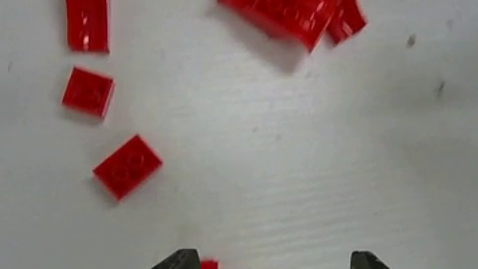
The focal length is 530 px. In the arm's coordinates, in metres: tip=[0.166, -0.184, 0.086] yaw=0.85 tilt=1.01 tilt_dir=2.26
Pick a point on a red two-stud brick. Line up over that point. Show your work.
Red two-stud brick: at (126, 170)
Spot straight below the gripper: (239, 254)
Offset right in the picture ≈ -0.047 m
Offset up in the picture ≈ 0.033 m
Picture right, in the arm's axes = (cos(yaw), sin(yaw)) = (cos(0.85), sin(0.85)) = (0.660, 0.751)
Picture up, in the arm's axes = (-sin(yaw), cos(yaw)) = (-0.751, 0.660)
Move = offset right × picture right + offset up × picture up = -0.047 × (0.660, 0.751) + 0.033 × (-0.751, 0.660) = (-0.056, -0.014) m
Target = tip + move = (0.166, -0.184) + (-0.056, -0.014) = (0.110, -0.198) m
Length of the move = √((-0.056)² + (-0.014)²) = 0.058 m
Lined up already (within 0.02 m)? 0.058 ≥ 0.02, so no
